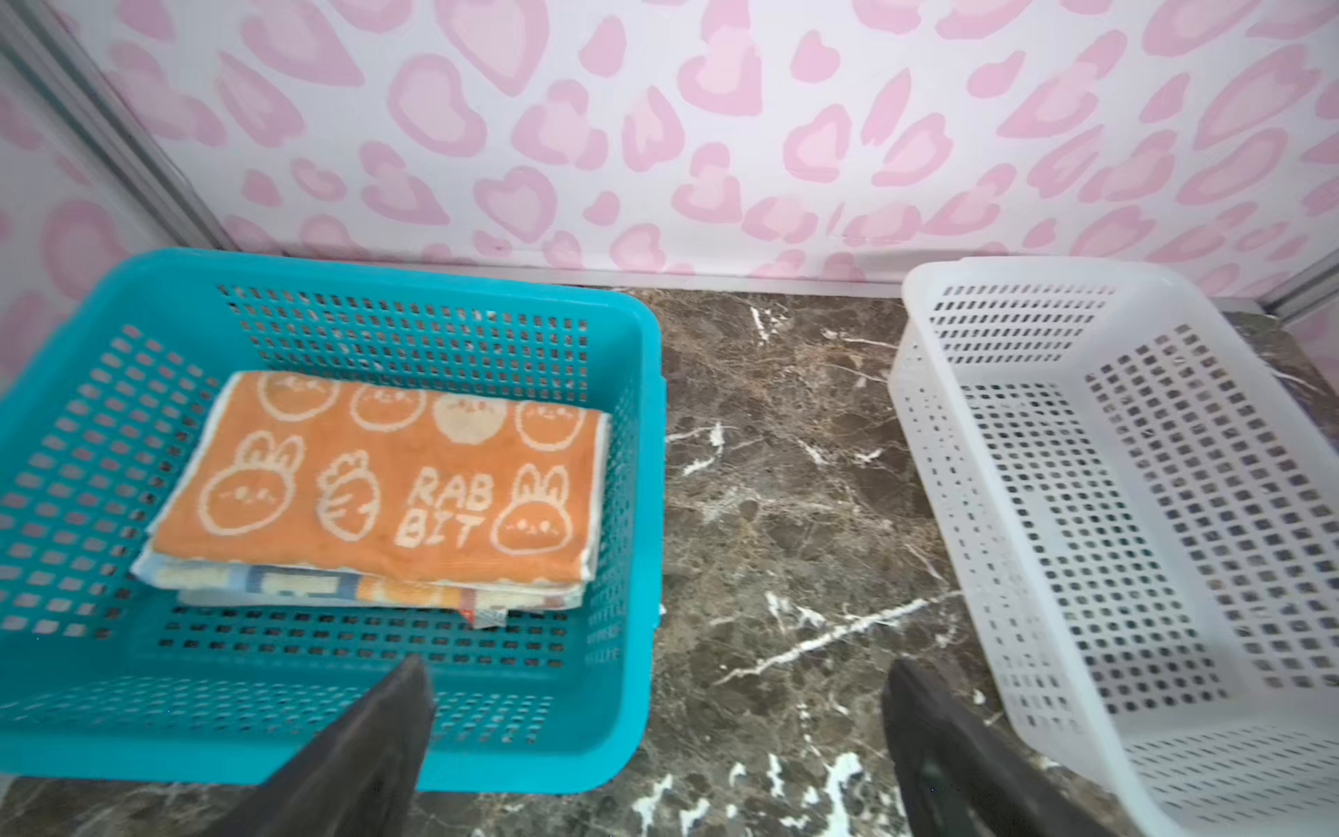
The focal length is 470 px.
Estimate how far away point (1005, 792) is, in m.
0.06
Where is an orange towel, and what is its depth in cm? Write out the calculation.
Position in the image: (391, 478)
Edge pixels: (191, 460), (600, 503)
Apparent size = sqrt((600 - 191)^2 + (503 - 460)^2) = 411 px
Real size ≈ 25.3 cm
Distance = focal length * real size / apparent size = 470 * 25.3 / 411 = 28.9 cm
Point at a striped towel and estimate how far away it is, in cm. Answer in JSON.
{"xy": [326, 583], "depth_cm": 28.4}
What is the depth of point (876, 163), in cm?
41.8
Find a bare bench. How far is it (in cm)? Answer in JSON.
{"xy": [783, 448], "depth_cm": 40.5}
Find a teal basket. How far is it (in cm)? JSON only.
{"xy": [434, 280], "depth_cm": 31.7}
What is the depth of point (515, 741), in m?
0.22
